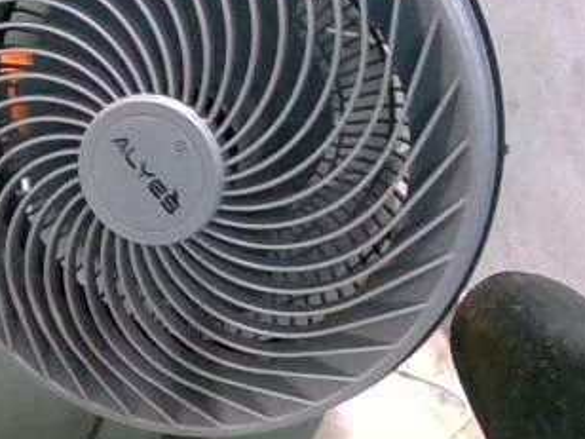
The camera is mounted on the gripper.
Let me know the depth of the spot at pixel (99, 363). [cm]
33.5 cm
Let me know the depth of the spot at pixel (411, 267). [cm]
28.8 cm
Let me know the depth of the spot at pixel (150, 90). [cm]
28.7 cm
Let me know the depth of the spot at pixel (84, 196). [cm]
30.0 cm
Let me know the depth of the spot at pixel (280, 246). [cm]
29.3 cm
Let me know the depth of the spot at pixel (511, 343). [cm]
9.2 cm
